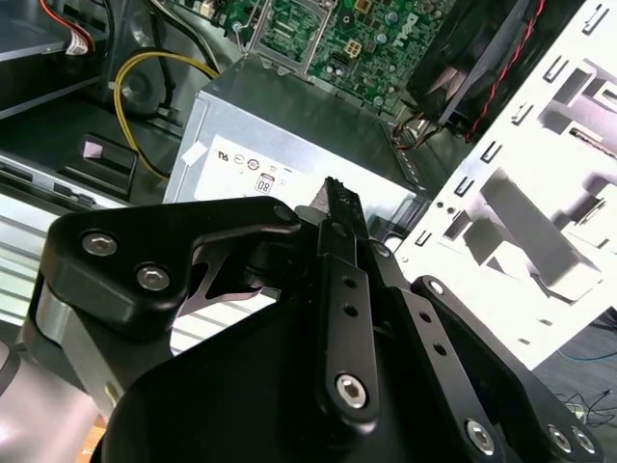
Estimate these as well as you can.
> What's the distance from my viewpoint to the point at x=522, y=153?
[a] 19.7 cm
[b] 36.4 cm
b
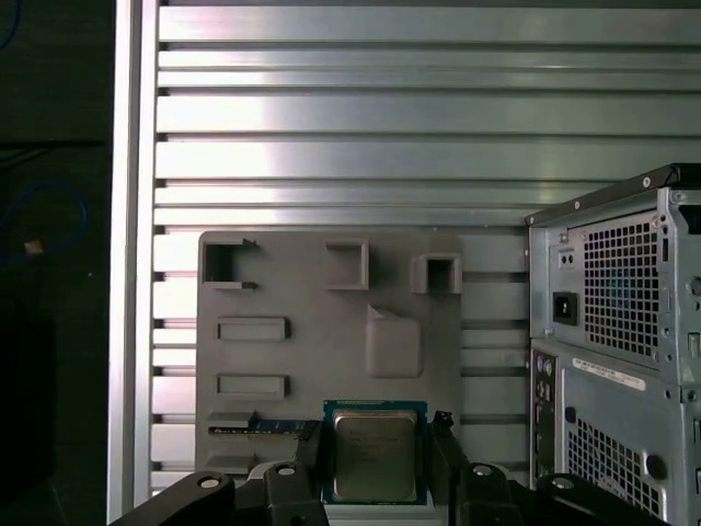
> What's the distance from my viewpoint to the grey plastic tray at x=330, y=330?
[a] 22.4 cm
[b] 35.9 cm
b
